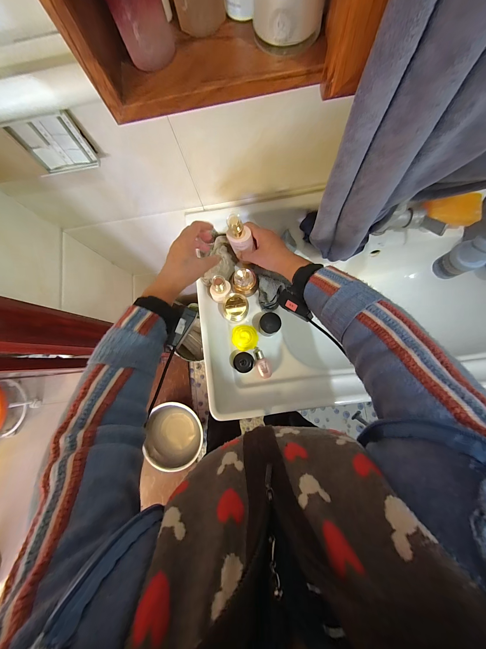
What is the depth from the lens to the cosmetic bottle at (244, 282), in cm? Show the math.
Opposite edges: (245, 267), (245, 296)
Real span across the view ≈ 6.8 cm
Span in pixels = 296 - 267 = 29 px
Focal length ≈ 240 px
Distance from the camera = focal length * real span / span in pixels = 240 * 6.8 / 29 = 56.3 cm
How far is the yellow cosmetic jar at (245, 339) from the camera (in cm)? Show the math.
Opposite edges: (231, 338), (258, 338)
Real span across the view ≈ 6.6 cm
Span in pixels = 258 - 231 = 27 px
Distance from the camera = focal length * real span / span in pixels = 240 * 6.6 / 27 = 58.7 cm
